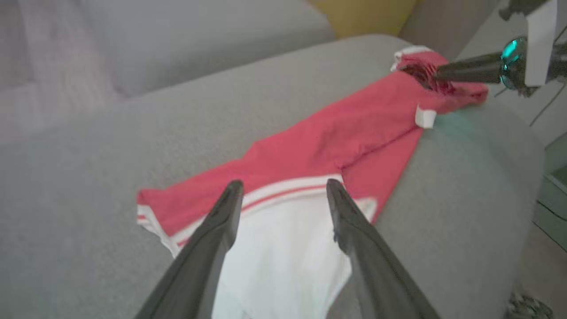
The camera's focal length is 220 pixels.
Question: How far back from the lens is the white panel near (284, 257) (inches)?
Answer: about 7.5 inches

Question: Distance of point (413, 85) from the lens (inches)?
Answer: about 13.9 inches

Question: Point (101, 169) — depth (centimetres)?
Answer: about 21.4 centimetres

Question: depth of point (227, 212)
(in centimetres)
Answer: about 8.2 centimetres

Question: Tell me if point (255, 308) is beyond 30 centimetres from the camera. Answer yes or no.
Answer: no

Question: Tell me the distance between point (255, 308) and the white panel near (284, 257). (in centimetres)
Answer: about 4.5 centimetres

